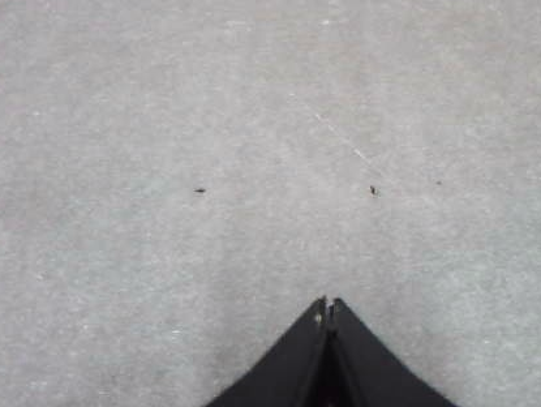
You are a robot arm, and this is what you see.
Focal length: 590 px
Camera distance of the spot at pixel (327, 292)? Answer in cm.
21.0 cm from the camera.
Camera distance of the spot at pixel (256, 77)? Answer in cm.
30.3 cm from the camera.
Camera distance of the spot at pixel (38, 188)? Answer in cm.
25.8 cm from the camera.
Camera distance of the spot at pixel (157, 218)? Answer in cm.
24.2 cm from the camera.
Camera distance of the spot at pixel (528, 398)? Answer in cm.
17.8 cm from the camera.
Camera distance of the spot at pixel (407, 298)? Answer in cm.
20.6 cm from the camera.
